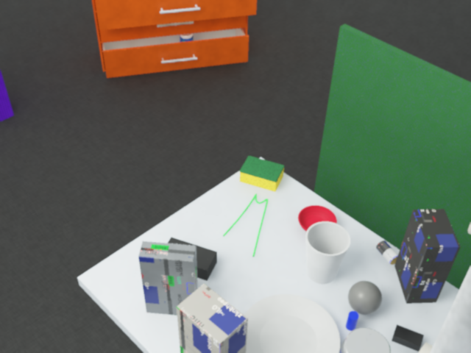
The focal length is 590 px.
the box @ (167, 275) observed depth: 1.1 m
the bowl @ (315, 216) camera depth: 1.4 m
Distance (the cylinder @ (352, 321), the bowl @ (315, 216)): 0.3 m
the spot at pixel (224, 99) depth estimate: 2.7 m
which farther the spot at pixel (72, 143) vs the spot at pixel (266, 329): The spot at pixel (72, 143)
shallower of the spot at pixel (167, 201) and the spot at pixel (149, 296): The spot at pixel (149, 296)
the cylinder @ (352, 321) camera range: 1.1 m
